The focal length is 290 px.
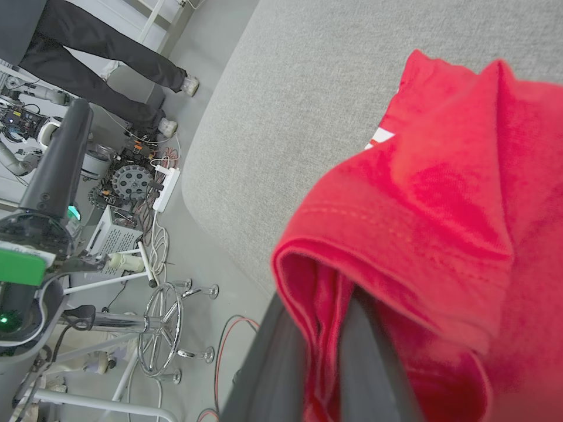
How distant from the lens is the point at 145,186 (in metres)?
1.901

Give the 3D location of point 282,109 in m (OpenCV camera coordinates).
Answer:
(0.002, -0.106, 0.303)

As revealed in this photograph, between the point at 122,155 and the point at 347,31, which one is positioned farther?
the point at 122,155

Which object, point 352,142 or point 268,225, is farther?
point 268,225

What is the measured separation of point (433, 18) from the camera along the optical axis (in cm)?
18.9

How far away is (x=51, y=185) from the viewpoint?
0.211m

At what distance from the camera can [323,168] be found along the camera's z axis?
23.5 cm

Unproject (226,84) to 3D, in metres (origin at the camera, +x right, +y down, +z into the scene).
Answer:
(-0.084, -0.195, 0.450)

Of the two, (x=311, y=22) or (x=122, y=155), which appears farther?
(x=122, y=155)

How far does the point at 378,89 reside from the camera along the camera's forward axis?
20.9 centimetres

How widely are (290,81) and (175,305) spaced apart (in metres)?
1.282

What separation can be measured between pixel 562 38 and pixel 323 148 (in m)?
0.161

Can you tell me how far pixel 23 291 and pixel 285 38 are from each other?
0.349m

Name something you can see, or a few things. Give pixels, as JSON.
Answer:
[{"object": "red cloth", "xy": [494, 205]}]

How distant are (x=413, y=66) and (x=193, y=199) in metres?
0.341

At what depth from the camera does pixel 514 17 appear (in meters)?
0.147

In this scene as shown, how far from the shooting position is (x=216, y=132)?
16.60 inches

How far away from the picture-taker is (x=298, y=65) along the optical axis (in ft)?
0.996
